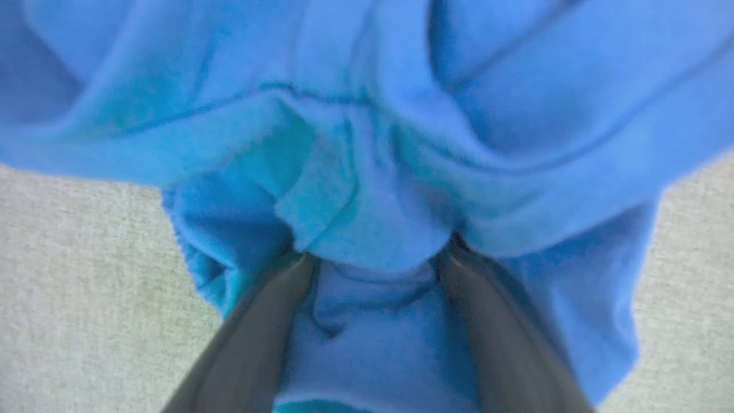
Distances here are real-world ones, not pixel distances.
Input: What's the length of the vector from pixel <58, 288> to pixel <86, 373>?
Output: Roughly 0.043 m in a straight line.
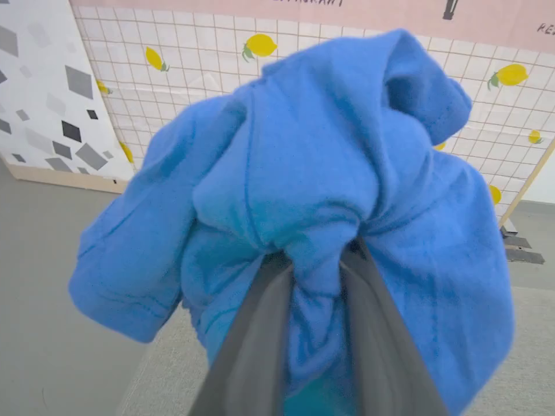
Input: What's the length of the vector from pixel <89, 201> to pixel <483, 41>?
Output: Roughly 1.321 m in a straight line.
